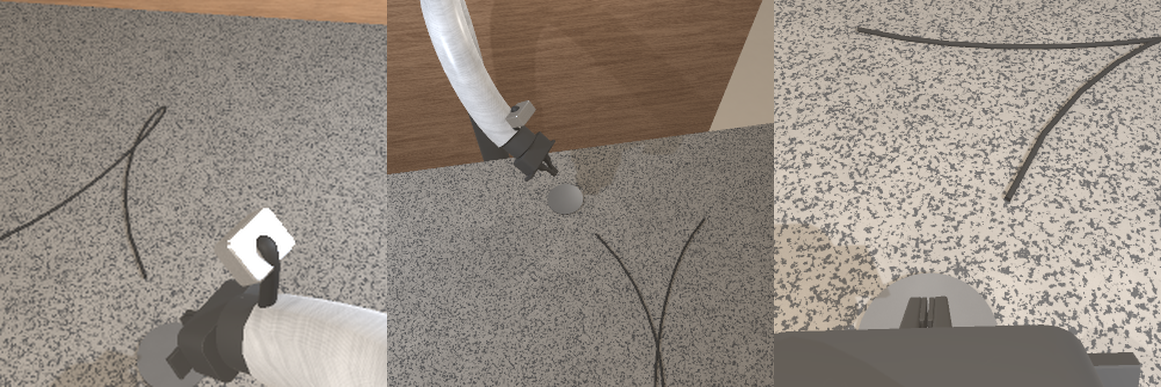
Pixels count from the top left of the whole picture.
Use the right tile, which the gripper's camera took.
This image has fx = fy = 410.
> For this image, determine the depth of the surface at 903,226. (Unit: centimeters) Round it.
It's 29cm away.
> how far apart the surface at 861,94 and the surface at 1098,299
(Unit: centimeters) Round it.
About 26cm, straight-line.
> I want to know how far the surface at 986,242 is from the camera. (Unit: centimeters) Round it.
The camera is 29cm from the surface at 986,242.
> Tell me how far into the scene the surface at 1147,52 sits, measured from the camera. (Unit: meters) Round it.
It's roughly 0.42m from the lens.
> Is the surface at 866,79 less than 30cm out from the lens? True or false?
false
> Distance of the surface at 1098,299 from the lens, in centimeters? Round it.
It's roughly 26cm from the lens.
